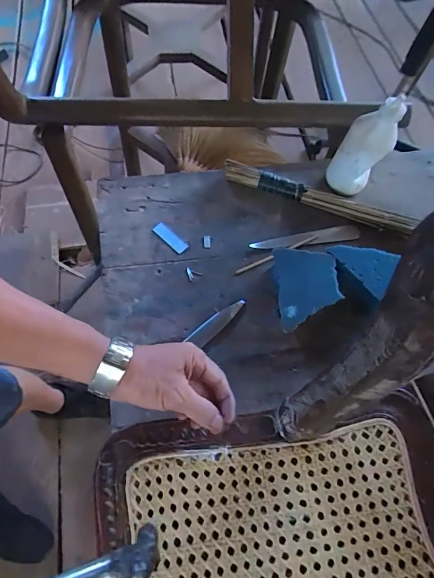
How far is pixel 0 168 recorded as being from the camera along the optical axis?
1.486m

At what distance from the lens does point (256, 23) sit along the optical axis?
103.1 centimetres

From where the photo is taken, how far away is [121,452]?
1.366 ft

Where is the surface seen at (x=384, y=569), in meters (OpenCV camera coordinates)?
(0.168, 0.282, 0.379)

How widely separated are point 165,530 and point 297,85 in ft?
5.143

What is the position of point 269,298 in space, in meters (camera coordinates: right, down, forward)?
(0.075, 0.013, 0.543)

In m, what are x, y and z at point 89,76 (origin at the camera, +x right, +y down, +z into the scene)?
(-0.427, -0.714, 1.268)

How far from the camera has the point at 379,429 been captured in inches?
17.03

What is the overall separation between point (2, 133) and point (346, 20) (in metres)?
1.844

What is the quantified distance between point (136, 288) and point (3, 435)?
0.721 meters

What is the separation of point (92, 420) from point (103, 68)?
109.4 cm

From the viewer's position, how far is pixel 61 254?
1337 mm

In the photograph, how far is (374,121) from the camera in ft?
1.707

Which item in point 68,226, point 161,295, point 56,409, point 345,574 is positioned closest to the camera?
point 345,574

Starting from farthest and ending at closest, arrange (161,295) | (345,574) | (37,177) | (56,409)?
(37,177) → (56,409) → (161,295) → (345,574)

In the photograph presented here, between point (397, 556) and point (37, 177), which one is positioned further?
point (37, 177)

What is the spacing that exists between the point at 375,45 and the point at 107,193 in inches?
85.13

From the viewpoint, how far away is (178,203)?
60.4cm

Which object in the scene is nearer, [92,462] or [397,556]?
[397,556]

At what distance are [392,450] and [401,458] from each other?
0.011 meters

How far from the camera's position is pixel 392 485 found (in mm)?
409

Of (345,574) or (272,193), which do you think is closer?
(345,574)

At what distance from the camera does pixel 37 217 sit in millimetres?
1414
